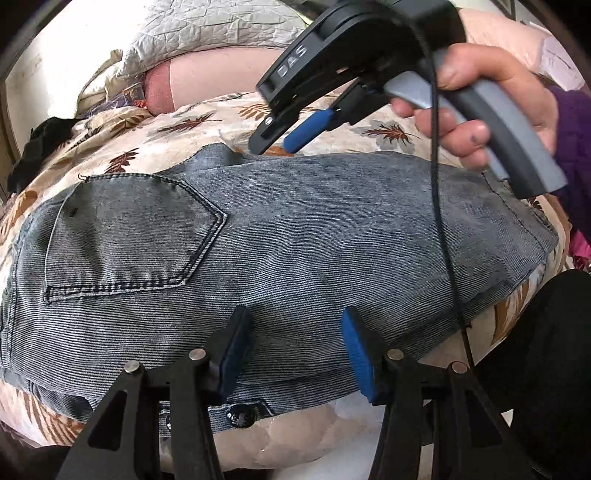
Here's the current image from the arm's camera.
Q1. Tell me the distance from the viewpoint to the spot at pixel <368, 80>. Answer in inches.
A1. Roughly 4 in

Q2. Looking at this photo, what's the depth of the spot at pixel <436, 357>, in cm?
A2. Roughly 11 cm

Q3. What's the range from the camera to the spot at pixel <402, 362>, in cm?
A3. Roughly 7 cm

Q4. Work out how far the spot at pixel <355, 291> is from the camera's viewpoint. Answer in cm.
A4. Roughly 12 cm

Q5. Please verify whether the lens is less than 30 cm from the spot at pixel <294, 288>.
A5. Yes

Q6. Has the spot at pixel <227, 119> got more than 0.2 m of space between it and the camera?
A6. Yes

